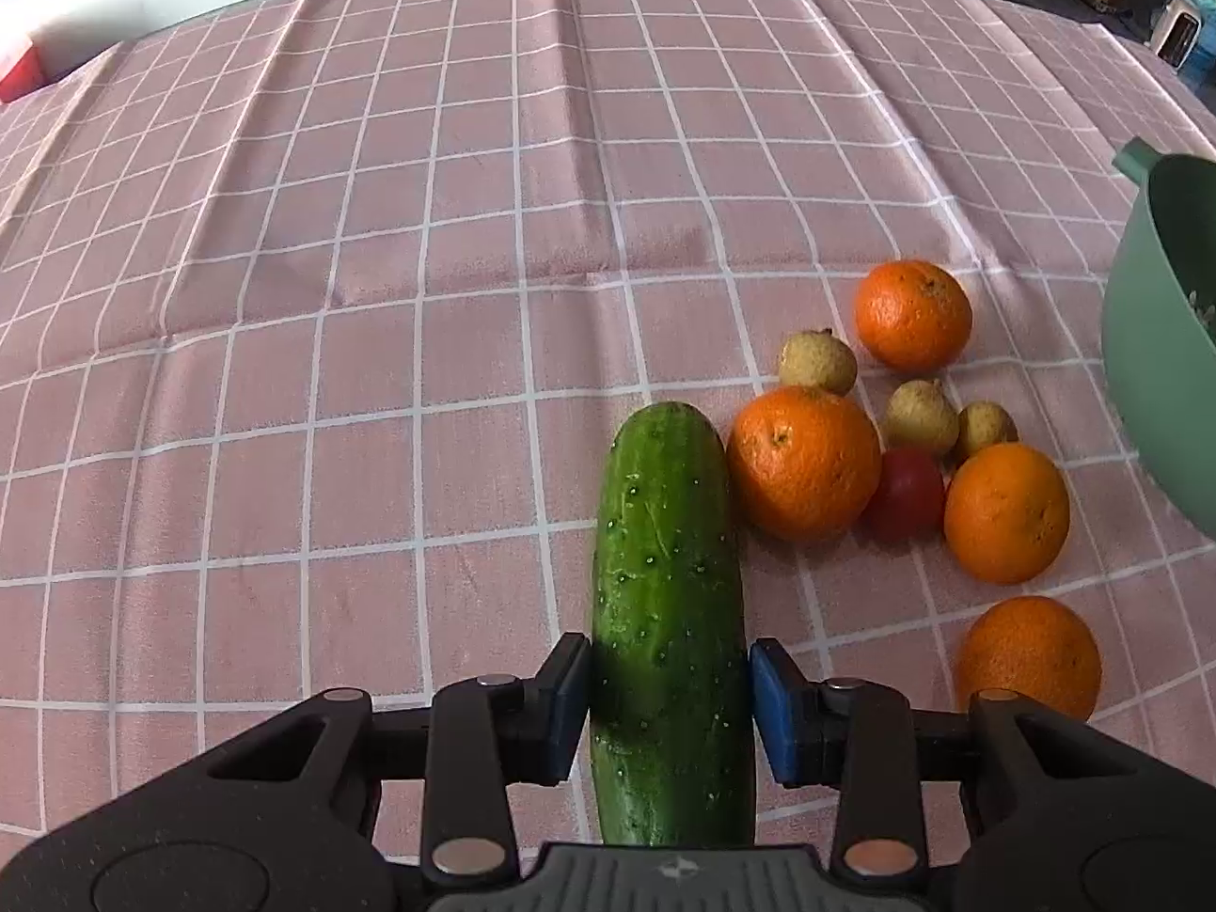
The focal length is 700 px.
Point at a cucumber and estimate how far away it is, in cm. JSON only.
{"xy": [671, 700], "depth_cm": 13.5}
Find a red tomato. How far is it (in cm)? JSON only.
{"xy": [906, 509], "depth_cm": 20.6}
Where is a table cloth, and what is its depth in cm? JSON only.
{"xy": [299, 309], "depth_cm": 23.7}
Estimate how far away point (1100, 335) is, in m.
0.279
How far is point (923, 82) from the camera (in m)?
0.359
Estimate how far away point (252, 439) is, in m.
0.213
